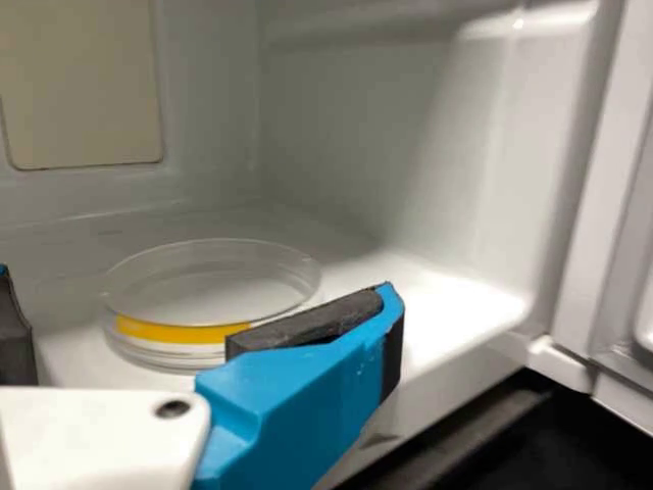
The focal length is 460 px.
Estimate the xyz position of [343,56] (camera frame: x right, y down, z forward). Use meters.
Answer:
(0.012, -0.111, 0.280)

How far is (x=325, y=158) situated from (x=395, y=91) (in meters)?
0.074

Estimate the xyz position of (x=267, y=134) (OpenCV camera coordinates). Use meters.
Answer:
(-0.043, -0.082, 0.356)

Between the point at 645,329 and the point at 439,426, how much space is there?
0.090 meters

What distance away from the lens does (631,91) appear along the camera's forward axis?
0.173 meters

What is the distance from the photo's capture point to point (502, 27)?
200 mm

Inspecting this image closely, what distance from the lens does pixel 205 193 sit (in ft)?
1.157

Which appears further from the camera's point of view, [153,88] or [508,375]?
[153,88]

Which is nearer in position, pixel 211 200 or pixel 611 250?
pixel 611 250

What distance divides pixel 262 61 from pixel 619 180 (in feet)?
0.832

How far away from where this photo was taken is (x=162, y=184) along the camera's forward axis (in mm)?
332

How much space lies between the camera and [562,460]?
20.4 centimetres

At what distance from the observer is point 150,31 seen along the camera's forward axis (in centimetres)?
30.1

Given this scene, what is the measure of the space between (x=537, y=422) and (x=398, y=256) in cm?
10.5

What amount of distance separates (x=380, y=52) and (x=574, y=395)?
204 millimetres

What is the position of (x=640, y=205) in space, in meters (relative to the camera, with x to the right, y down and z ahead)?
(0.122, -0.013, 0.177)

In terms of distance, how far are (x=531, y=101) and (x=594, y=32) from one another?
3.3 cm

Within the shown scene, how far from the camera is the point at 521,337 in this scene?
0.213 meters

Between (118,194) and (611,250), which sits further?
(118,194)

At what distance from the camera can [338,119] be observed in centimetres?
29.4

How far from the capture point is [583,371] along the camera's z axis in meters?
0.211
